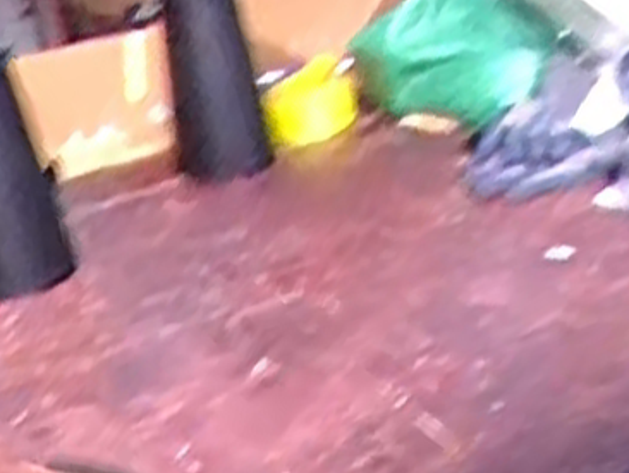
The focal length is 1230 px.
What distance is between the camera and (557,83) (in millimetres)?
1346

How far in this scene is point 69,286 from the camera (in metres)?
1.294

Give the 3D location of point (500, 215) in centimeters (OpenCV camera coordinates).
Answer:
(19.1, -2.1, 128.4)

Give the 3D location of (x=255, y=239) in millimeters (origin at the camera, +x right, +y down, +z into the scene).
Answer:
(-63, 4, 1315)

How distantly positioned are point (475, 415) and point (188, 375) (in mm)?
247

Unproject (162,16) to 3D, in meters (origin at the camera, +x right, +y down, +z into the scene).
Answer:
(-0.183, -0.264, 1.490)

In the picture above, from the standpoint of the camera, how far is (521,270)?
3.830 feet

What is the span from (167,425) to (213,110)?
615 mm

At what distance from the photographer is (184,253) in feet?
4.302

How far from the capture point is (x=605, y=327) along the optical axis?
1.054 metres

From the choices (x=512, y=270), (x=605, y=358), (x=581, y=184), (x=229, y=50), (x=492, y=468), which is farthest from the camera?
(x=229, y=50)

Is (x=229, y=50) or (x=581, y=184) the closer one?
(x=581, y=184)

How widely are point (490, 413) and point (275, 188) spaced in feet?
2.084

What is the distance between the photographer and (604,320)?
1062 mm

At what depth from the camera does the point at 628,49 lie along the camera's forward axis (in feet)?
4.534

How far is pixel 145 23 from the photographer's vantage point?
152.3 centimetres

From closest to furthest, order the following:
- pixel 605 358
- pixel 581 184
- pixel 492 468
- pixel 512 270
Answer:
pixel 492 468 < pixel 605 358 < pixel 512 270 < pixel 581 184

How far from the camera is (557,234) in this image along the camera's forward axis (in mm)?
1233

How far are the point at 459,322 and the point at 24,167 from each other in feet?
1.679

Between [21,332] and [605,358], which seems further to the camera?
[21,332]

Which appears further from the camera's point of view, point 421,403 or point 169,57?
point 169,57

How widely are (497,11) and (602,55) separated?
0.207 meters

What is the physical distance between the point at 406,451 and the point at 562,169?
0.458 meters
